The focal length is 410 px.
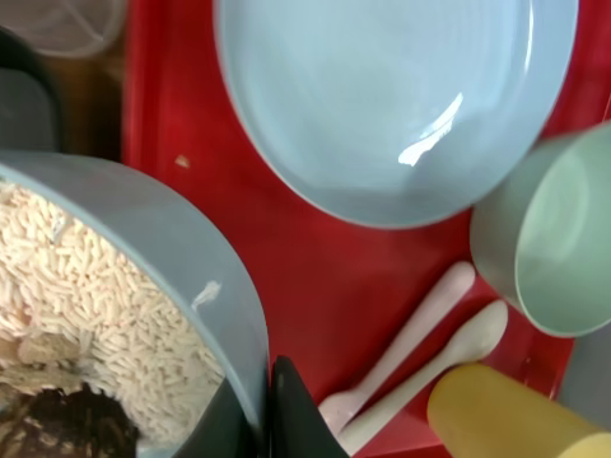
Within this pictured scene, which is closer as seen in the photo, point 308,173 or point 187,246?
point 187,246

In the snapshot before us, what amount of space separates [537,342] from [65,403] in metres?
0.299

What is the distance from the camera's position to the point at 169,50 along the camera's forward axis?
0.175 meters

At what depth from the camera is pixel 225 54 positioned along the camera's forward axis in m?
0.179

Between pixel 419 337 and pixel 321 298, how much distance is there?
0.069 m

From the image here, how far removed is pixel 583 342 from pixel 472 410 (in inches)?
4.75

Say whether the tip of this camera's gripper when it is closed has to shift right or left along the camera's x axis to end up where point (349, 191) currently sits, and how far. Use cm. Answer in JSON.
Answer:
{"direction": "right", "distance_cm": 3.2}

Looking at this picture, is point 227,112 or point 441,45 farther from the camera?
point 441,45

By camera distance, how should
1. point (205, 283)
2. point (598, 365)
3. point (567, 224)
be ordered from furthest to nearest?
1. point (598, 365)
2. point (567, 224)
3. point (205, 283)

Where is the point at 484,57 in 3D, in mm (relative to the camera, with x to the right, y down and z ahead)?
(95, -91, 229)

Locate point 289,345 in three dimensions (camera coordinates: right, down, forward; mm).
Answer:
(-9, 65, 231)

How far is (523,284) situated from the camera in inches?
10.66

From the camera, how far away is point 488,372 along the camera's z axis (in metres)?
0.272

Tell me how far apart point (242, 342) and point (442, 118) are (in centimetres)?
19.0

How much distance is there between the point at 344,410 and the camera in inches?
9.96

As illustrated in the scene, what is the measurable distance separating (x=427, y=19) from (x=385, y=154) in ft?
0.228

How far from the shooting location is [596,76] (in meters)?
0.262

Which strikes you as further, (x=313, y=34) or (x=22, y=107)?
(x=313, y=34)

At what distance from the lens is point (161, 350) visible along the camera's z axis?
0.346ft

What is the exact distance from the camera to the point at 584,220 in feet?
0.916

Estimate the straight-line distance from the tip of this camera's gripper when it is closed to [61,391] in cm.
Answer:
6.0

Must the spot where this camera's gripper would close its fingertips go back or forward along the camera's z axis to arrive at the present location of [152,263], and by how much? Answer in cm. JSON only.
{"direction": "back", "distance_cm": 2.7}

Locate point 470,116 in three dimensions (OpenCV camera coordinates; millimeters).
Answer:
(89, -62, 235)

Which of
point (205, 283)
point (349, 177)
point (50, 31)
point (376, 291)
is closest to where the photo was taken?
point (205, 283)

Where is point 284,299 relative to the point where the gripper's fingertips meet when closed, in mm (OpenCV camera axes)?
(-2, 4, 129)

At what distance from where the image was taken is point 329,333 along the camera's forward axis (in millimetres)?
239

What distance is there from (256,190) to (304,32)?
0.077 m
